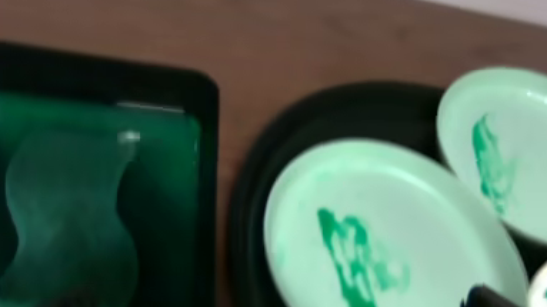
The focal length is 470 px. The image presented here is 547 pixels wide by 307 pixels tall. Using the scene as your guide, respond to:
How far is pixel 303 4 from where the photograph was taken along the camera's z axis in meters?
0.539

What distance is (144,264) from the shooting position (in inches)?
11.05

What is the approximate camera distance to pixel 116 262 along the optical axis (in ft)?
0.828

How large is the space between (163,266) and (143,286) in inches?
0.66

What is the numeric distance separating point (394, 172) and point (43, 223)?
252 millimetres

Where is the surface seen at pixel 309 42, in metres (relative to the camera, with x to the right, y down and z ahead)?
(0.038, -0.118, 0.491)

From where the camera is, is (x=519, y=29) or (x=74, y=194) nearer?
(x=74, y=194)

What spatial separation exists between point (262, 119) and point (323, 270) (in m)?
0.147

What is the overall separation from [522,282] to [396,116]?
179mm

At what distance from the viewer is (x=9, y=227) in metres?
0.276

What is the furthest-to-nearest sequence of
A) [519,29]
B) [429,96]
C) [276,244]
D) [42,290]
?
1. [519,29]
2. [429,96]
3. [276,244]
4. [42,290]

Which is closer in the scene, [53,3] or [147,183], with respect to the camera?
[147,183]

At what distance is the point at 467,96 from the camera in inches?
17.10

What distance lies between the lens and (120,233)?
10.46 inches

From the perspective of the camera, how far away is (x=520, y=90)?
44.9cm

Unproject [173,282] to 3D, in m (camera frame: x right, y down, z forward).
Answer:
(-0.059, 0.076, 0.278)

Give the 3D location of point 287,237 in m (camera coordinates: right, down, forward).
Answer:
(0.010, 0.056, 0.311)

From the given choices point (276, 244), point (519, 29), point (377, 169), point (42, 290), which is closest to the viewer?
point (42, 290)

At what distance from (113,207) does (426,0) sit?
1.713 feet

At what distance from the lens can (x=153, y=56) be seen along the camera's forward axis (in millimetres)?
415

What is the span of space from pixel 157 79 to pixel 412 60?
0.990ft

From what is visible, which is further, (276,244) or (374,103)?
(374,103)

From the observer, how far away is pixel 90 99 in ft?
1.139
